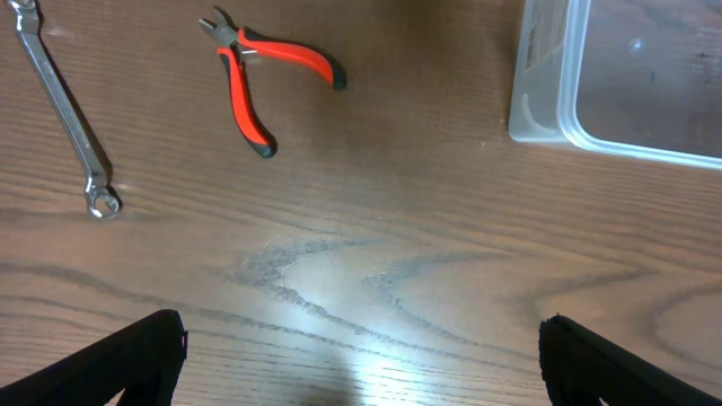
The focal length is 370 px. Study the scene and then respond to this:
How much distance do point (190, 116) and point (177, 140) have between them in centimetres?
2.0

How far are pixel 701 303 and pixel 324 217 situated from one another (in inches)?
11.94

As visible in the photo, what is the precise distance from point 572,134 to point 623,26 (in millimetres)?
153

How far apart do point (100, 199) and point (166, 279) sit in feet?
0.245

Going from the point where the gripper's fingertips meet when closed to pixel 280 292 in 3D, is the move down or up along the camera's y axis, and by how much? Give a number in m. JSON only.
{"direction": "down", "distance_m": 0.034}

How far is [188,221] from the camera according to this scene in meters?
0.271

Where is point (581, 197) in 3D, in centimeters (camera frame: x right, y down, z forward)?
(16.5, -0.4, 27.6)

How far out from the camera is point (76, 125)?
260 millimetres

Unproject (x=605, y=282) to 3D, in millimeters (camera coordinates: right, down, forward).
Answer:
(188, 62, 282)

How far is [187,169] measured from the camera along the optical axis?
0.267 metres

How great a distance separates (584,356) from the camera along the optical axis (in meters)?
0.076

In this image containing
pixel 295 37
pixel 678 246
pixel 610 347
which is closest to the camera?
pixel 610 347

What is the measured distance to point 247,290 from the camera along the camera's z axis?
27.7cm

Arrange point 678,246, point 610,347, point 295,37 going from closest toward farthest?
point 610,347, point 295,37, point 678,246

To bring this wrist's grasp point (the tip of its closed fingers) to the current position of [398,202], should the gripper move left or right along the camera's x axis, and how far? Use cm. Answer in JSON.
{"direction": "right", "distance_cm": 2.7}

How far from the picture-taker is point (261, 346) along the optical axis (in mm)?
281

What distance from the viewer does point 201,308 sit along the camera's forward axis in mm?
277

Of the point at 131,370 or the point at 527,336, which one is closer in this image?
the point at 131,370

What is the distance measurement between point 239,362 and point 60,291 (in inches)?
5.71

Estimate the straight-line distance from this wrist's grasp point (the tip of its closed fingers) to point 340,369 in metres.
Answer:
0.212

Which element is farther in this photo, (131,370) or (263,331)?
(263,331)

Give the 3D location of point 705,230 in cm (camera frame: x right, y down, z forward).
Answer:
(26.5, 2.1, 28.1)

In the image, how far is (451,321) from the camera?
28.2 centimetres

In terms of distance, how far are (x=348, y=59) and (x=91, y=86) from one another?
185mm

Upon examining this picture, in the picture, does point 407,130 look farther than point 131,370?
Yes

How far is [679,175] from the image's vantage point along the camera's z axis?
27.6 centimetres

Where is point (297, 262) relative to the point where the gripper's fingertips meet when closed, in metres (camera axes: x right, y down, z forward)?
(-0.049, 0.010, 0.180)
